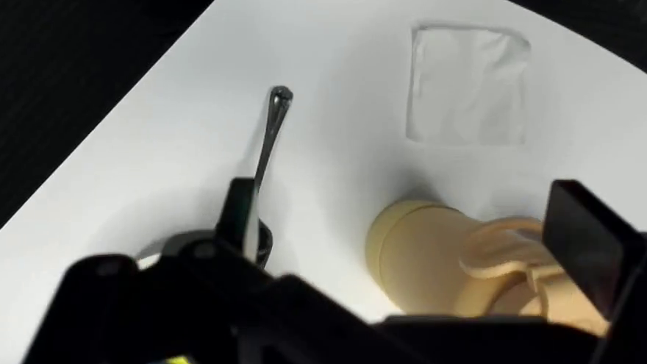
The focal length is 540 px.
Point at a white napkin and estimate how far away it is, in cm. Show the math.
Pixel: (468, 85)
Edge pixels: (464, 147), (471, 25)
Size in the image = √((471 − 464)² + (147 − 25)²) = 122 px
Real size ≈ 11.3 cm
Distance from the camera = focal length × real size ÷ size in the image = 540 × 11.3 ÷ 122 = 50.0 cm
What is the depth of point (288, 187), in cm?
48.8
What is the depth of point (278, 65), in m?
0.487
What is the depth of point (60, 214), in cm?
47.3
